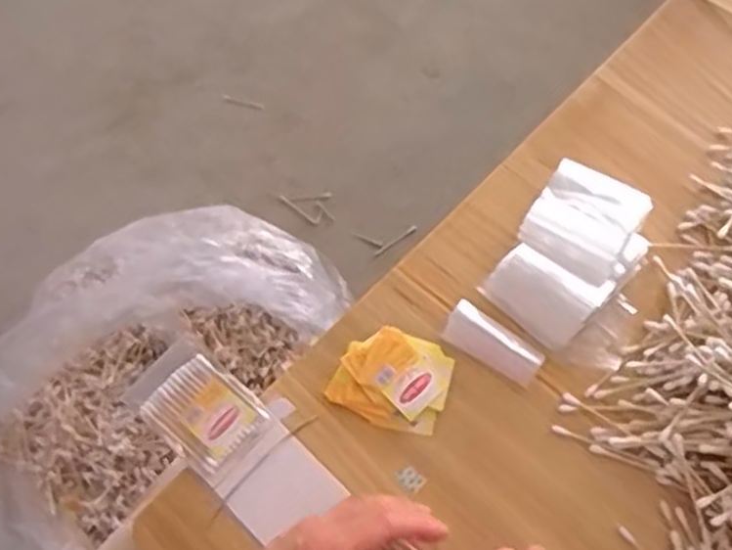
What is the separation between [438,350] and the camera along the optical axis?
1.683 feet

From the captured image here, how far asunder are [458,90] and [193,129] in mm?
423

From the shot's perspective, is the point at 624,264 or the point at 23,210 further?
the point at 23,210

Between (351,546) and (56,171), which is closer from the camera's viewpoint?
(351,546)

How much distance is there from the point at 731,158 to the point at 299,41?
0.81 meters

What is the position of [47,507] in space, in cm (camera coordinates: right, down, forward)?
(-35.1, 25.6, 81.5)

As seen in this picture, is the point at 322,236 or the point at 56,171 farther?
the point at 56,171

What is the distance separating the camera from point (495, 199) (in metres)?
0.57

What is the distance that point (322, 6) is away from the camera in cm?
126.8

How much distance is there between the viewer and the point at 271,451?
0.49m

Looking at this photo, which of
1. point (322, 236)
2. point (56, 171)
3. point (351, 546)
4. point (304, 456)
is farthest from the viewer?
point (56, 171)

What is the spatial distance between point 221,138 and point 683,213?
0.76 m

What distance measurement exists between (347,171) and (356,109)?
0.364 feet

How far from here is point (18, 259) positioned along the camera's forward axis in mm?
1271

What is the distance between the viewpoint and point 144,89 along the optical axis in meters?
1.24

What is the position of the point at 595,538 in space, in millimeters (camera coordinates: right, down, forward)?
(141, 163, 476)

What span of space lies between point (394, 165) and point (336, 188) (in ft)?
0.32

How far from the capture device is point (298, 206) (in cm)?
110.0

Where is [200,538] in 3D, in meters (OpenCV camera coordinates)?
(-0.105, 0.168, 0.477)

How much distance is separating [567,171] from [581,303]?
0.327 feet

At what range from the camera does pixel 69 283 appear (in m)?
0.97

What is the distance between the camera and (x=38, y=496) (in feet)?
2.70

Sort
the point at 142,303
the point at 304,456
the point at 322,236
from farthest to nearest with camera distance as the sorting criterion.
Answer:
the point at 322,236 > the point at 142,303 > the point at 304,456
